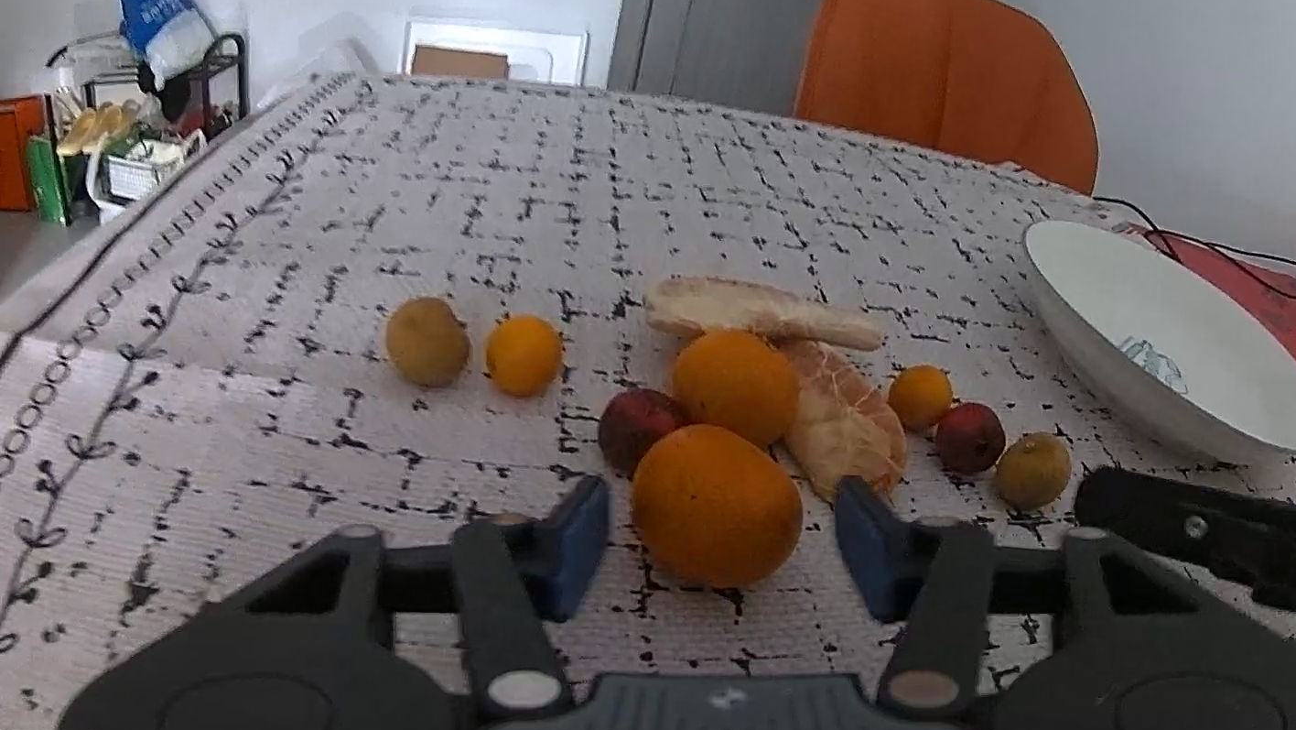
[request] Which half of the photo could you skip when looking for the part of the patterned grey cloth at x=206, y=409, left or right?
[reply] Right
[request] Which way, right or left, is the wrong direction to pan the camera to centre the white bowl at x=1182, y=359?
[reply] Left
